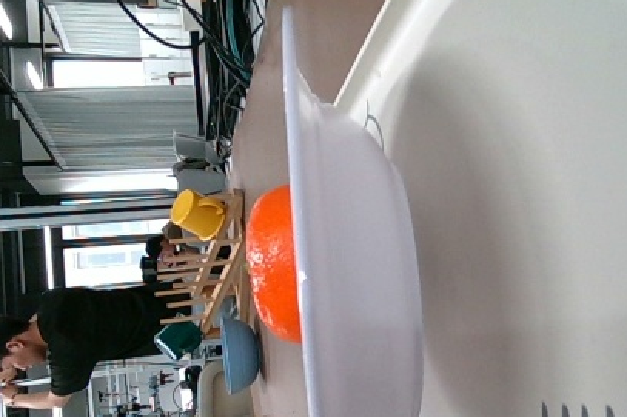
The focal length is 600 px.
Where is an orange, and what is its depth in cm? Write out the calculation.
Position in the image: (274, 266)
Endpoints: (265, 192), (277, 335)
Size in the image = √((277 − 265)² + (335 − 192)²) = 144 px
Physical size ≈ 6.4 cm
Depth = focal length × physical size / size in the image = 600 × 6.4 / 144 = 26.7 cm
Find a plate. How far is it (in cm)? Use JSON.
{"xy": [356, 291], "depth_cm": 18.0}
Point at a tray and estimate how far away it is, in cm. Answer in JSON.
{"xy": [610, 182], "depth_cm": 15.7}
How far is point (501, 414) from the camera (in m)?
0.224
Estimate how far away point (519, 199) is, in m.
0.198
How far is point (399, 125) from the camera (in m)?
0.292
